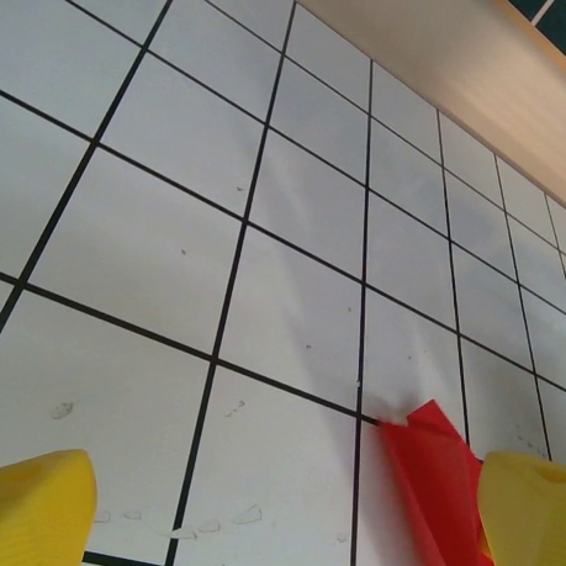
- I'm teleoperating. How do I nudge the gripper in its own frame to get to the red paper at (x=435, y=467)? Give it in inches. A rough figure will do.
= right by 4 / down by 6 / forward by 6
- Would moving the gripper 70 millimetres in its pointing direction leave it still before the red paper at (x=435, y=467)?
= yes
